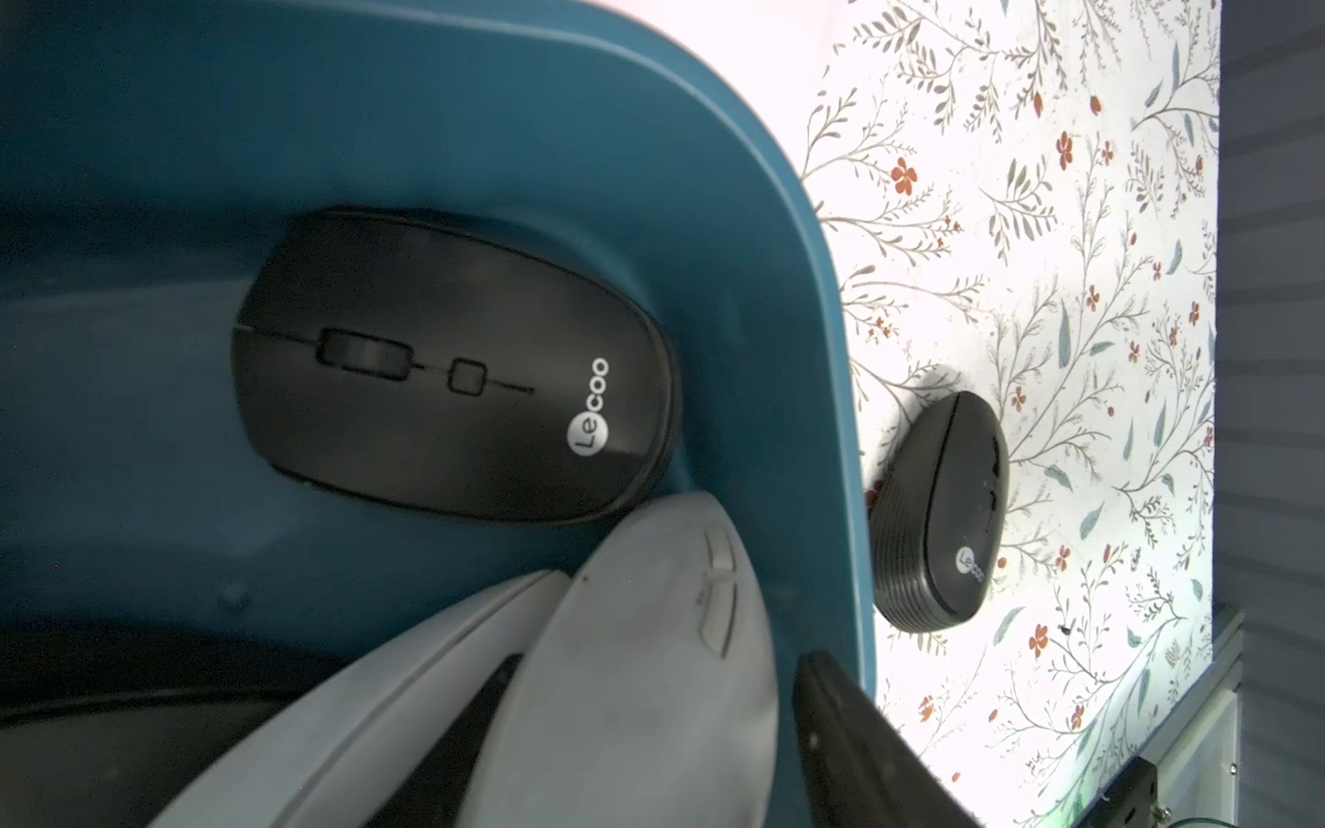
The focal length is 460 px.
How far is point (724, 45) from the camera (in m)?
0.145
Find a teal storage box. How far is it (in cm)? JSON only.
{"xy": [366, 81], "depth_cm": 6.4}
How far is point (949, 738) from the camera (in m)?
0.228
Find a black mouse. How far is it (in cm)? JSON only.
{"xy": [453, 377], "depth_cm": 9.1}
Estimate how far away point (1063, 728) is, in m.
0.279
